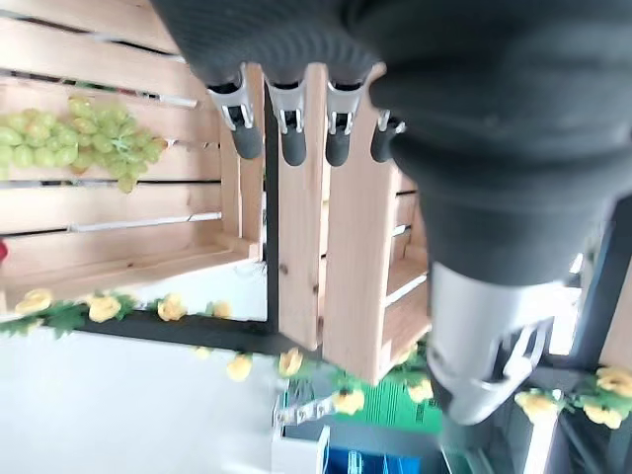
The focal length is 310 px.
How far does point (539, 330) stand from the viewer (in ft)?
0.269

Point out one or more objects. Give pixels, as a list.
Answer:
- grapes [80,137]

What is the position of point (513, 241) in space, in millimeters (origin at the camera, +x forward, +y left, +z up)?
(60, -37, 3)

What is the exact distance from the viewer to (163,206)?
0.436 m

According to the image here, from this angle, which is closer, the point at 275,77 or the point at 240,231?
the point at 275,77

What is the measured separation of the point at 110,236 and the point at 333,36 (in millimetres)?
424

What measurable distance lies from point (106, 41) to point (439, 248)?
443mm

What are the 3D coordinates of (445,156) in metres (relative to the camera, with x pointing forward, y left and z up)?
(0.058, -0.023, 0.018)

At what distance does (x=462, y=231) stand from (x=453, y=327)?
0.033 meters

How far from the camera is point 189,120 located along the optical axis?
0.435 meters

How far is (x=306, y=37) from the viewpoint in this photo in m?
0.066

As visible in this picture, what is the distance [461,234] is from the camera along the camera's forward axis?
0.066 m

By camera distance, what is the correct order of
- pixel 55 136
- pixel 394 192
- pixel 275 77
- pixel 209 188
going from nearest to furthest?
pixel 275 77 < pixel 394 192 < pixel 55 136 < pixel 209 188

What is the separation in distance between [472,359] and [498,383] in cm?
1.3

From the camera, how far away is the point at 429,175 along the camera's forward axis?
0.062 metres

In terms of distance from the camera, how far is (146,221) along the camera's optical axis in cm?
42.2

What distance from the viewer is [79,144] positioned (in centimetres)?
33.7

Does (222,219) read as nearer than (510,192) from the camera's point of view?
No
